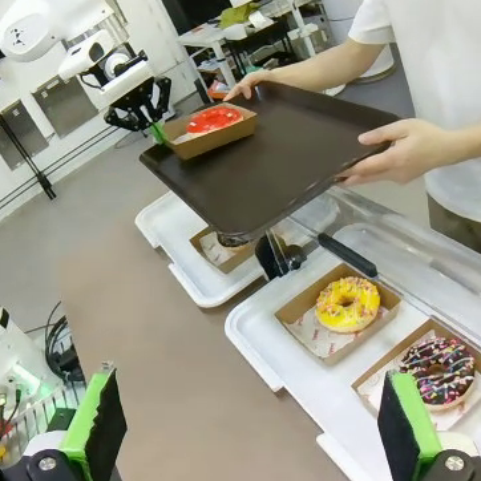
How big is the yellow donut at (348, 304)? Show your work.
True span ≈ 9.2 cm
Opposite edges: (316, 304), (379, 304)
Span in pixels = 379 - 316 = 63 px
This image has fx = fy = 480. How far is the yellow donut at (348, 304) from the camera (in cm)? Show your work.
Distance from the camera = focal length · true span / span in pixels = 480 · 9.2 / 63 = 70.1 cm
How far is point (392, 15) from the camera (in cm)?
70.5
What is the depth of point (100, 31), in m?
0.638
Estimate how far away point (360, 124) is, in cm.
63.3
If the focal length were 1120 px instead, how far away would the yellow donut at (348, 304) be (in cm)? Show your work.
Distance from the camera = focal length · true span / span in pixels = 1120 · 9.2 / 63 = 163.6 cm
